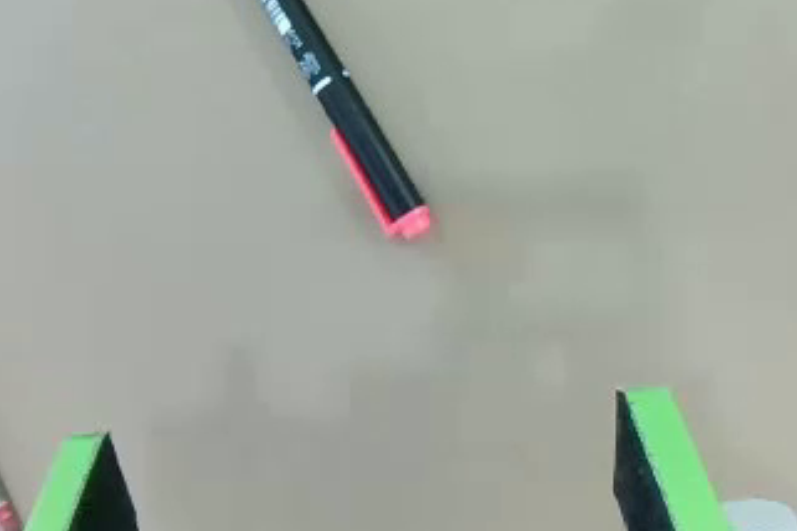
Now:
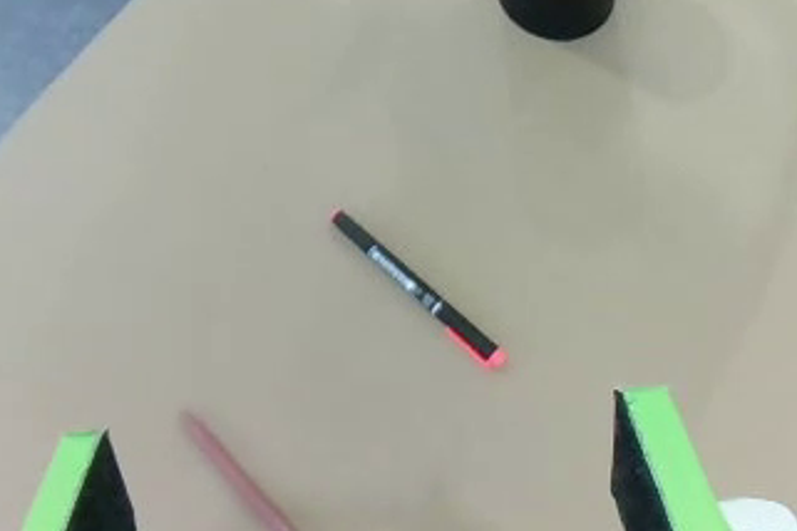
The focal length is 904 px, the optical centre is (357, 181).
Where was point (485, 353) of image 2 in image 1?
[393, 210]
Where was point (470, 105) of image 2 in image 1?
out of view
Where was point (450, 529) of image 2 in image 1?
[223, 519]
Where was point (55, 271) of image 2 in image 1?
out of view
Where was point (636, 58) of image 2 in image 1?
out of view
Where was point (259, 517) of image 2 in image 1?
out of view
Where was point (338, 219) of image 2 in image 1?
out of view
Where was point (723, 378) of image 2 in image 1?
out of view
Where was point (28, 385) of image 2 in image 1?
out of view
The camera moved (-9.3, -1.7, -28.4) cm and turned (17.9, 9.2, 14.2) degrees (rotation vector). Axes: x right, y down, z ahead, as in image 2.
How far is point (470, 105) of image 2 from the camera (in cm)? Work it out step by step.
Match in image 1: out of view, so can't triangulate
Depth ≈ 58.1 cm
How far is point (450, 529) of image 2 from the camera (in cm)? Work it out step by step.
Match in image 1: (223, 519)
Lens distortion: too large to triangulate
Depth ≈ 48.4 cm
